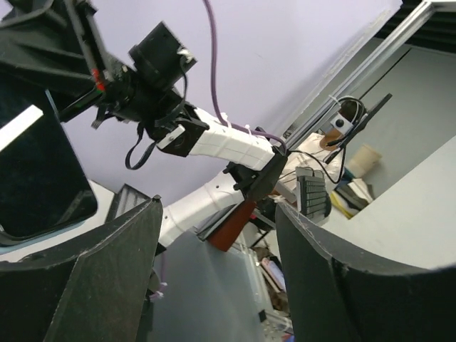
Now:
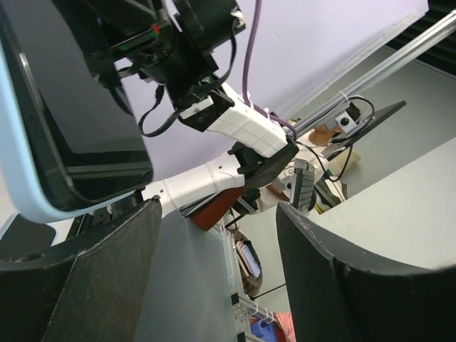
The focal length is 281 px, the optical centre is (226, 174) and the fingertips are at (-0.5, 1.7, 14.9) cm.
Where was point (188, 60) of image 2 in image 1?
[155, 97]
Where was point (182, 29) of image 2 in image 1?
[141, 74]
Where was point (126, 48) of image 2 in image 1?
[81, 105]
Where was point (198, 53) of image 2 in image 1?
[160, 90]
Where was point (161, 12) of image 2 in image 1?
[104, 72]
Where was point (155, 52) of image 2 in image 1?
[117, 99]
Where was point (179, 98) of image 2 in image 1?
[152, 132]
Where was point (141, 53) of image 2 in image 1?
[102, 104]
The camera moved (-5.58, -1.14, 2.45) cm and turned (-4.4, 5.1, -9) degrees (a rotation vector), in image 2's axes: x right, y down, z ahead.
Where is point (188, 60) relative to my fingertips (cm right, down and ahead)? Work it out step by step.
Same point in image 1: (155, 97)
Lens distortion: small
Corrected for the turn = (155, 97) rotated by (4.4, -5.1, 9) degrees = (141, 58)
Parallax in x = 141 - 188 = -47 px
Pixels from centre = 141 - 226 = -85 px
Depth = (focal length * move right - pixels from centre * move ahead) / parallax = (281 * (-5.58) - (-85) * 2.45) / (-47) = (-1567.98 - (-208.25)) / (-47) = -1359.73 / (-47) = 28.9 cm
Right of the camera = (x - centre x) * depth / focal length = (188 - 226) * 28.9 / 281 = -3.9 cm
Down from the camera = (y - centre y) * depth / focal length = (60 - 174) * 28.9 / 281 = -11.7 cm
From the fingertips = (right, down, depth) - fingertips = (-3.9, -11.7, 28.9) - (-0.5, 1.7, 14.9) = (-3.4, -13.4, 14.0) cm
If I closed now, would that point be between the fingertips? no
